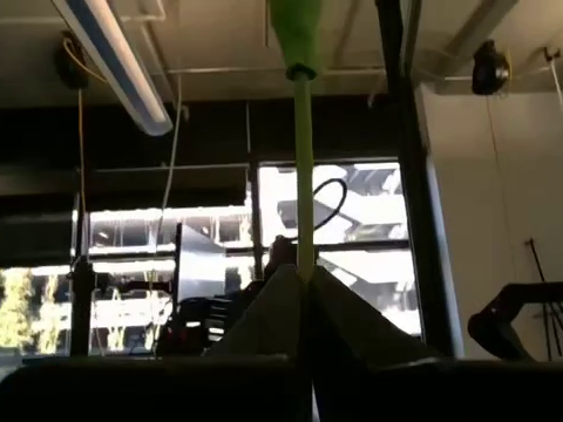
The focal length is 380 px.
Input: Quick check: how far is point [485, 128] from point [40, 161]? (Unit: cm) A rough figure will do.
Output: Around 385 centimeters.
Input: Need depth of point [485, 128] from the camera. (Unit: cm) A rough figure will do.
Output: Around 335 centimeters.
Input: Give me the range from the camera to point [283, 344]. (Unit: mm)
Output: Around 62 millimeters.
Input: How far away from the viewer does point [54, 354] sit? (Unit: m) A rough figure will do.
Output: Around 2.95 meters.
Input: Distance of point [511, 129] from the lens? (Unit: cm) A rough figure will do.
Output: Around 336 centimeters.
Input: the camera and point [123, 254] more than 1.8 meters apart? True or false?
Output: True.
